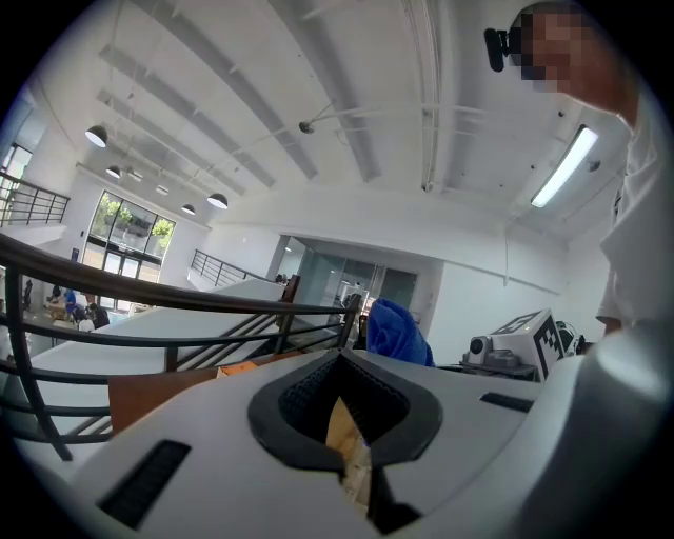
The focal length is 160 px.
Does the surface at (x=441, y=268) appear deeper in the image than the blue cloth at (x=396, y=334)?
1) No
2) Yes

2

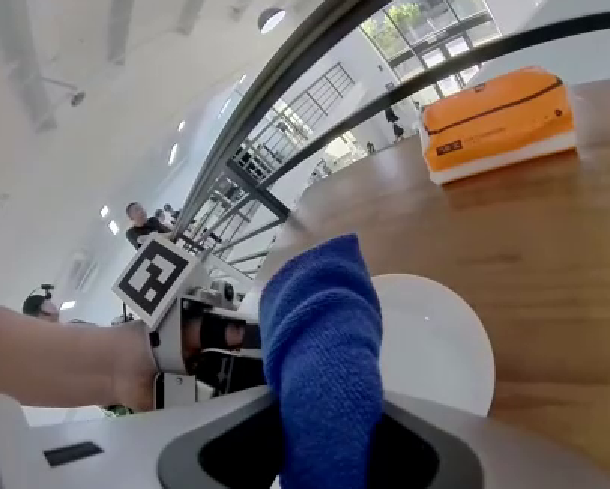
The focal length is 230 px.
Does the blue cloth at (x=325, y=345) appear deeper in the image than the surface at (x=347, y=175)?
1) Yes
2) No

2

